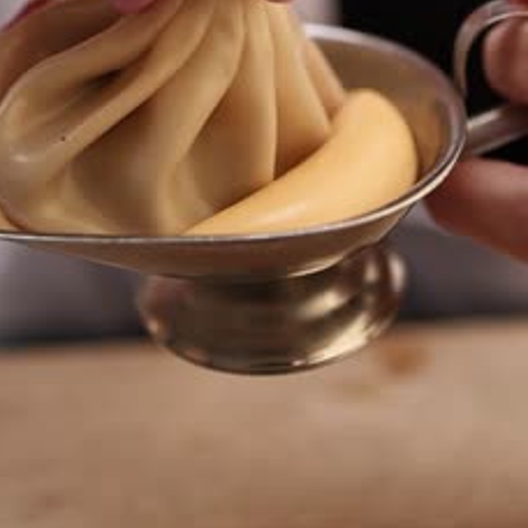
Need to know how long the bowl base is before moving on.
a. 65 millimeters b. 45 millimeters
Answer: b
How far from the camera would you say the bowl base is?
a. 174 millimeters b. 251 millimeters c. 364 millimeters d. 120 millimeters
Answer: c
